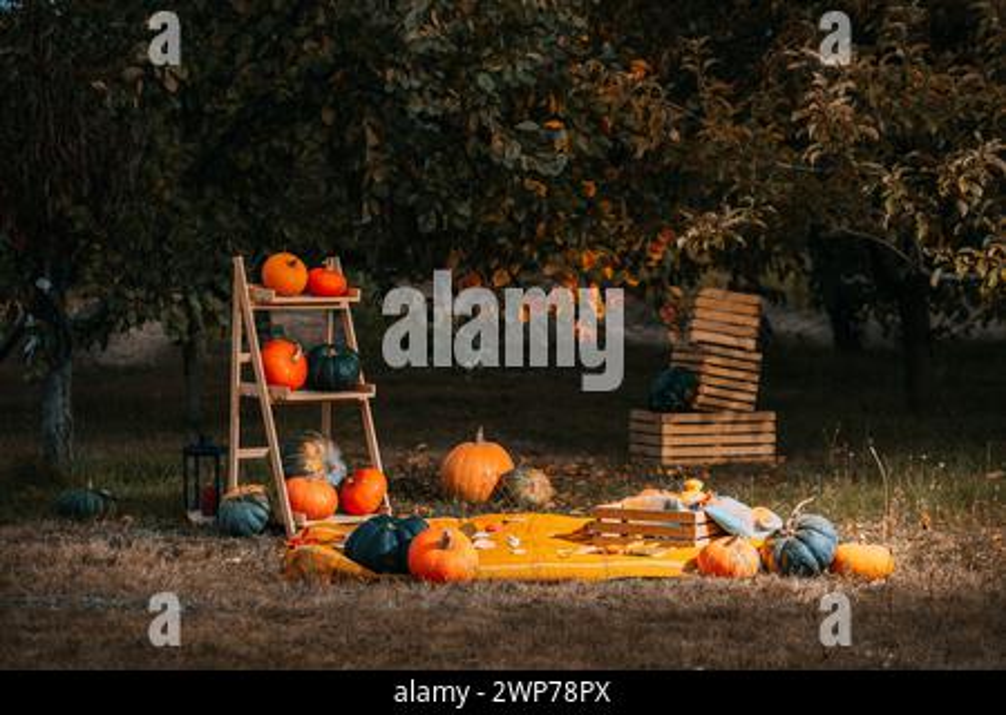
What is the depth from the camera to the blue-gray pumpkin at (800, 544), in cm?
930.1
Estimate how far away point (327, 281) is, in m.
11.633
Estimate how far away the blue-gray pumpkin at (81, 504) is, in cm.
1145.3
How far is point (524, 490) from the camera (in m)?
12.211
